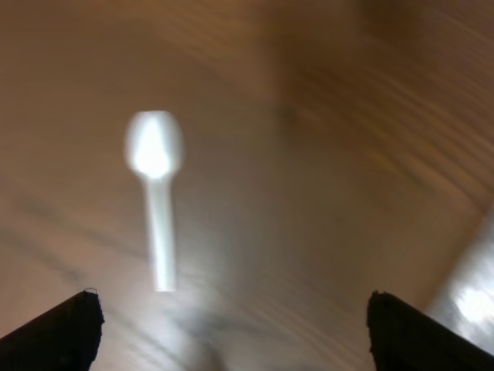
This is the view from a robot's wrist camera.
Input: Distance of the white spoon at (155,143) from the gripper fingertips? Roughly is fine. Answer in a sentence.
Output: Distance is 10 inches.
